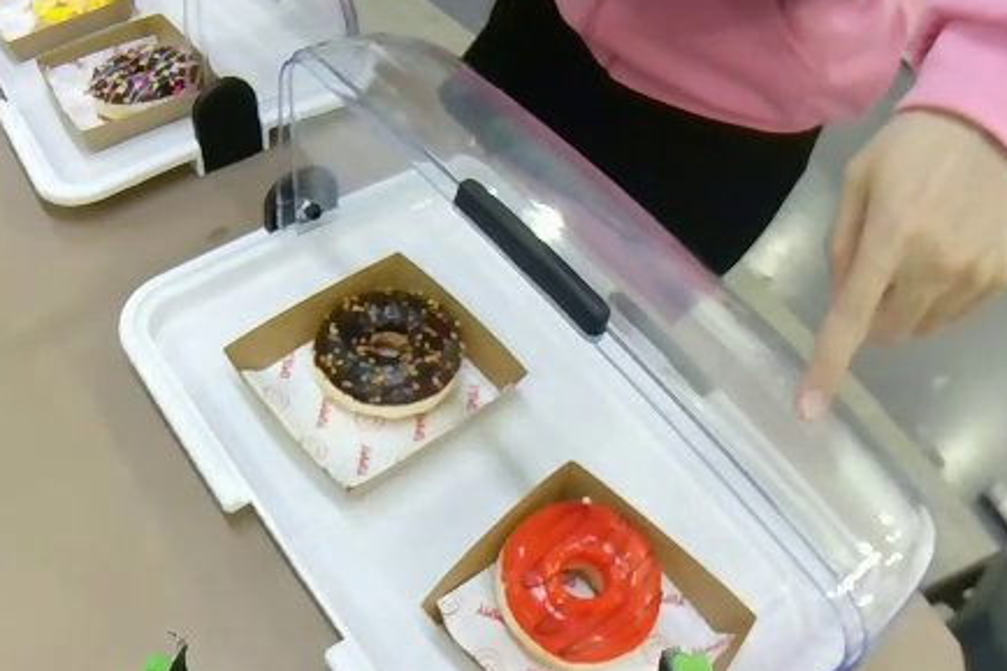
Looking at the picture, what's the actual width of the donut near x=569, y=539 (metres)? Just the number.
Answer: 0.090
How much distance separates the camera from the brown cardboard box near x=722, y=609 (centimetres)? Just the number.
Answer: 45.0
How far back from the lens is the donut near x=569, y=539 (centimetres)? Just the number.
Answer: 44.8
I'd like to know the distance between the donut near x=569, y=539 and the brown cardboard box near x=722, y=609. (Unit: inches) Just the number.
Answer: 4.0
